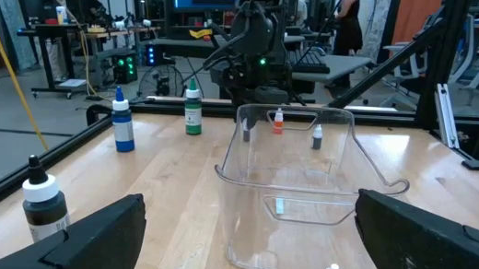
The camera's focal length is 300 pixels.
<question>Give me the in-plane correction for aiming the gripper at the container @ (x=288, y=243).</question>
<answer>5.5 cm to the right, 13.0 cm down</answer>
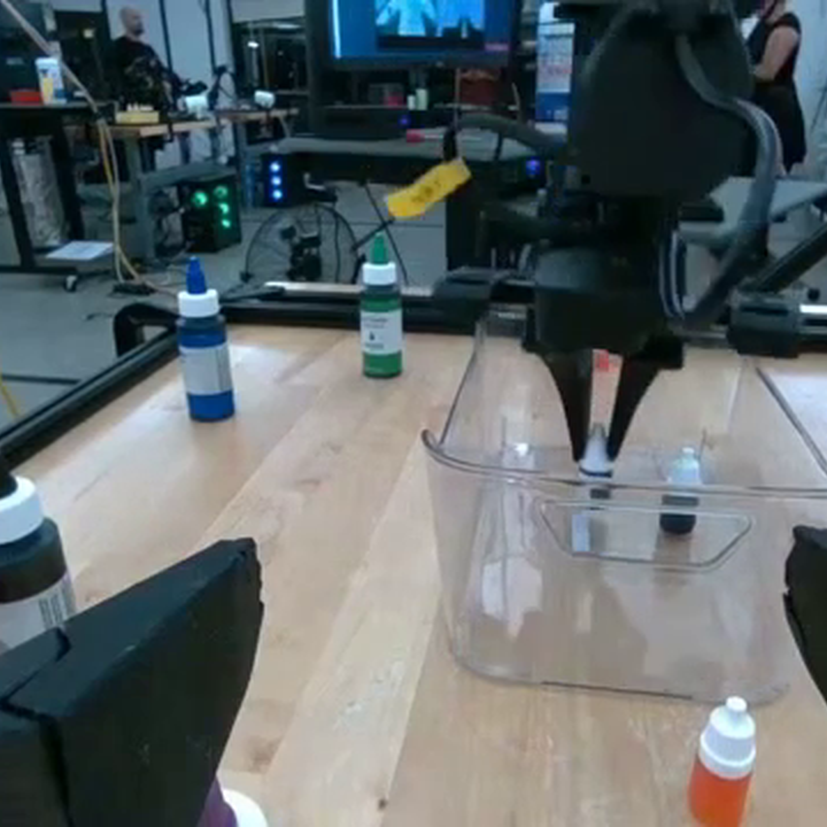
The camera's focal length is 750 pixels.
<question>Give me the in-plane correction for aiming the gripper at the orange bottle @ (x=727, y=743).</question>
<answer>7.7 cm to the right, 12.0 cm down</answer>
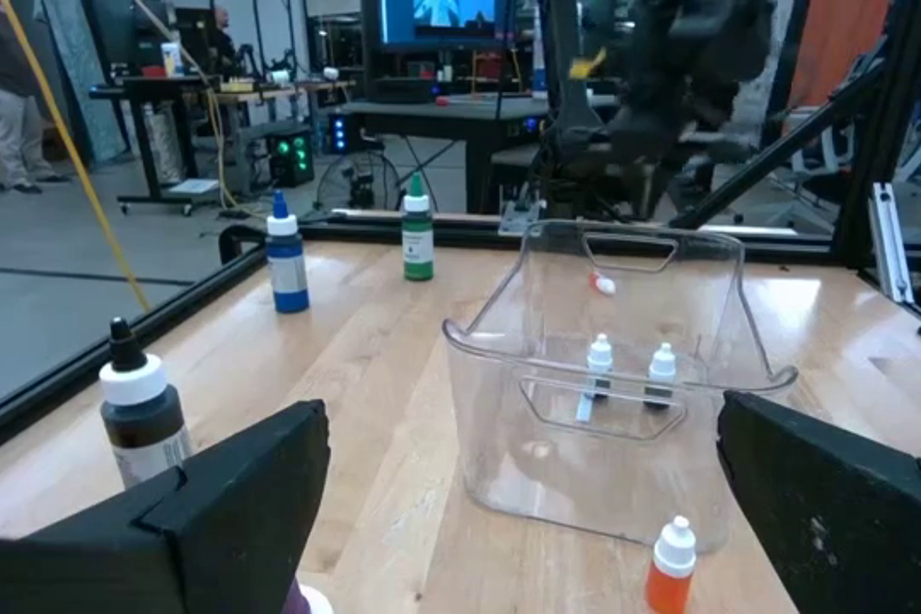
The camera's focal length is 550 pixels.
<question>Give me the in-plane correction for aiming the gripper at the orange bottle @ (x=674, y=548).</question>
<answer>7.7 cm to the right, 11.9 cm down</answer>
